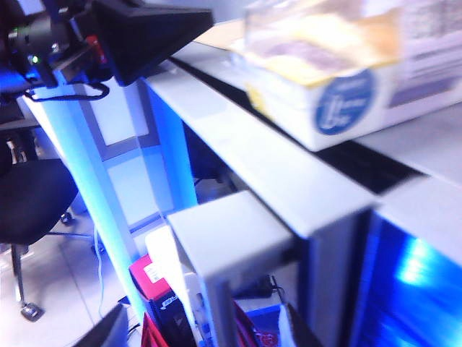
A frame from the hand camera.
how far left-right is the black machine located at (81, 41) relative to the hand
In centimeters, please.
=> Roughly 10 cm left.
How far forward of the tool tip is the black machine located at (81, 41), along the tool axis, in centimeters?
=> About 18 cm.
